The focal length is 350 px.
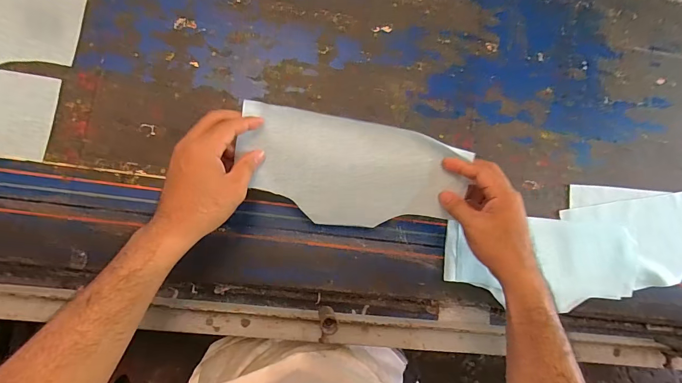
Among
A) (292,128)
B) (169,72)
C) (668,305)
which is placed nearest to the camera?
(292,128)

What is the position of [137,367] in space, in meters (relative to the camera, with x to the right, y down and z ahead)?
(-0.831, 0.719, 1.432)

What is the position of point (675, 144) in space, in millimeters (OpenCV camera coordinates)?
(525, -74, 549)

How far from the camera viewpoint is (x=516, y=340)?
35.6 cm

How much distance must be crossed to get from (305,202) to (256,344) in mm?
243

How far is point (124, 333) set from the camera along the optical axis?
31.9 centimetres

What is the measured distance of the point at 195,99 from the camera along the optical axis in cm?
46.1

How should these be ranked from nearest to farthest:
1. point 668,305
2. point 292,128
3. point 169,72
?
point 292,128 < point 169,72 < point 668,305

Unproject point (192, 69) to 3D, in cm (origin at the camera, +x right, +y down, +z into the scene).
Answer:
(-19.7, -16.2, 46.5)

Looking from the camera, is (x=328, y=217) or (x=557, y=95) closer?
(x=328, y=217)

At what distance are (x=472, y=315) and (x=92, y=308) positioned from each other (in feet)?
1.468

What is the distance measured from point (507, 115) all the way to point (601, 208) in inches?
7.84

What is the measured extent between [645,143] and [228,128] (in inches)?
24.52

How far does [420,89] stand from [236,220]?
0.317 m

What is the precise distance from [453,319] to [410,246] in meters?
0.118

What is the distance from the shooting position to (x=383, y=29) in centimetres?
50.6

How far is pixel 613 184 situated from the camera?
531 mm

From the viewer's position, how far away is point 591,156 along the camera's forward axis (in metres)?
0.527

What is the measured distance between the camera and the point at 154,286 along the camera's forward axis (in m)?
0.331

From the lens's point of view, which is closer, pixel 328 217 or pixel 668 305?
pixel 328 217

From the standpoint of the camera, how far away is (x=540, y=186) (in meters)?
0.516

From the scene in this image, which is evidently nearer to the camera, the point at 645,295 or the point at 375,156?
the point at 375,156

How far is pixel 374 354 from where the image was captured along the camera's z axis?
0.573 metres
